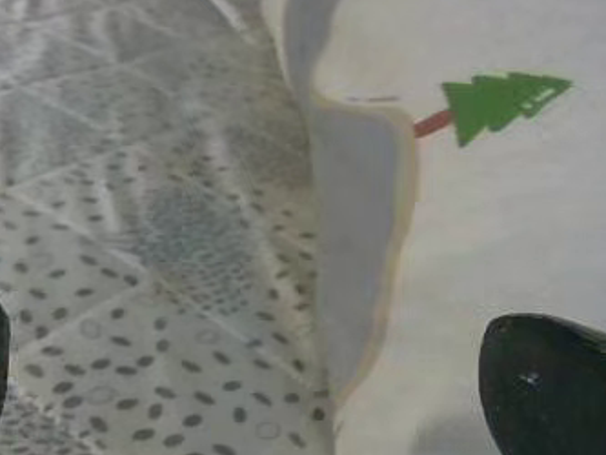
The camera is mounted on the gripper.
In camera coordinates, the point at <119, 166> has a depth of 0.43 m.
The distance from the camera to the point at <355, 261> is 0.32 m.
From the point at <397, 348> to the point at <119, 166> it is 0.23 m.
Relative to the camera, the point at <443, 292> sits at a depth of 0.27 m.
